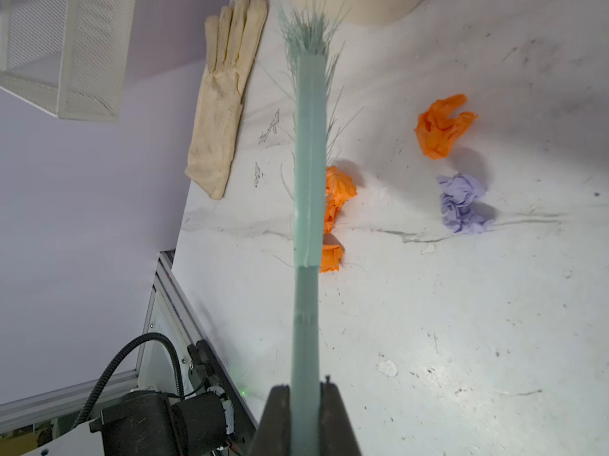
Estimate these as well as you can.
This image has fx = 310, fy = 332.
[request] I want to know how far the point at (126, 268) is from the camera. [mm]
[reply] Somewhere near 590 mm.
[request] Estimate depth: the point at (410, 328). [mm]
[reply] Around 233 mm.
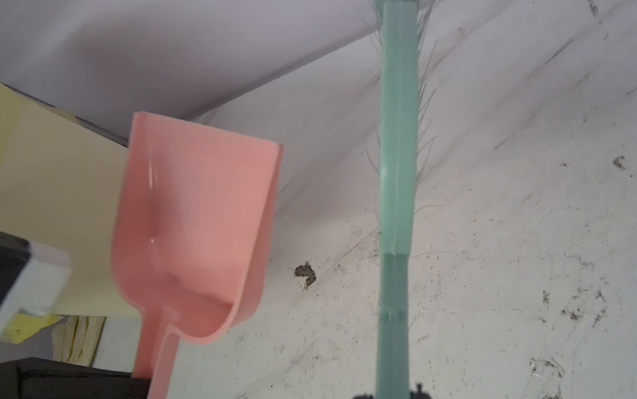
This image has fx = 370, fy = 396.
[request] I want to know how far the point at (523, 356) is from the camera. [mm]
[reply] Somewhere near 243 mm.
[request] Estimate depth: the point at (547, 44). [mm]
[reply] Around 299 mm.
